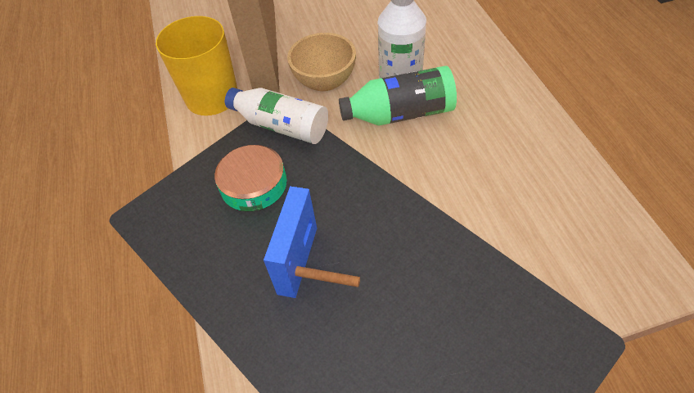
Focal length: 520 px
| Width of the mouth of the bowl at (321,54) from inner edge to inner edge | 87mm |
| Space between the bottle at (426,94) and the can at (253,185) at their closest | 101mm |
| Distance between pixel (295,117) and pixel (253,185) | 110mm |
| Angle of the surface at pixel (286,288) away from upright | 0 deg |
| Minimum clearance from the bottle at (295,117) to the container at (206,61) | 10mm |
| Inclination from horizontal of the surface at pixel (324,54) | 58 deg |
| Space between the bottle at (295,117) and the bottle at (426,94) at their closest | 17mm |
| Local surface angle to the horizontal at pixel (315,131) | 90 deg |
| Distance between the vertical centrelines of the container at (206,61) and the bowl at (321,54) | 169mm |
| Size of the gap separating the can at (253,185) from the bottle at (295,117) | 37mm |
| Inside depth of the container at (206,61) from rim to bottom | 103mm |
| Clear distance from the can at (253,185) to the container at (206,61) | 106mm |
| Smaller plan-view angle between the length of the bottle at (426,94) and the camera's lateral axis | 12 deg |
